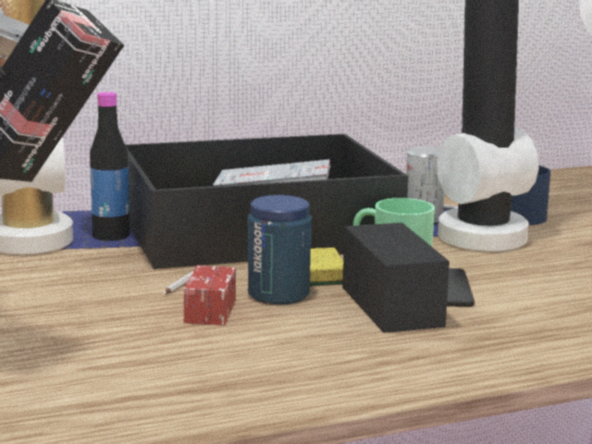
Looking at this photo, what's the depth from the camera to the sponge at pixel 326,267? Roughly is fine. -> 1.7 m
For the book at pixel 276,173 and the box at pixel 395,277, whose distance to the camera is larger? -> the book
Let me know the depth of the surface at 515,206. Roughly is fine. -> 2.0 m
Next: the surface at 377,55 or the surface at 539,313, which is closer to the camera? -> the surface at 539,313
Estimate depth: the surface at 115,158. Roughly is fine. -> 1.8 m
